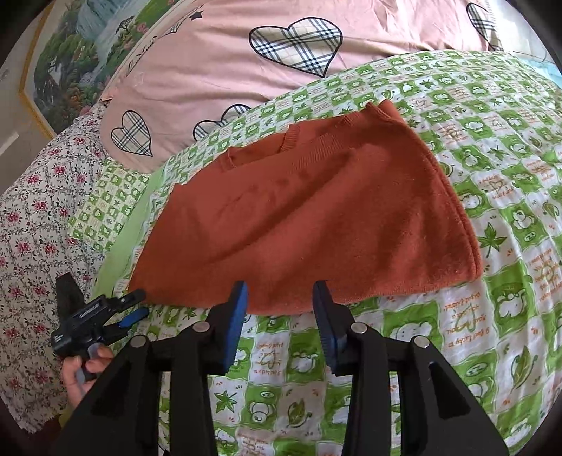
The z-distance from the camera to the pink heart-print duvet located at (218, 70) is 0.401 metres.
The z-distance from the camera to pixel (248, 142) is 0.417 metres.
The z-distance from the camera to the rust-orange knit sweater located at (316, 218) is 0.201 metres.
The z-distance from the camera to pixel (202, 266) is 0.249 metres.
The z-distance from the camera to pixel (406, 248) is 0.134 metres.
The z-distance from the camera to pixel (115, 238) is 0.594 metres.
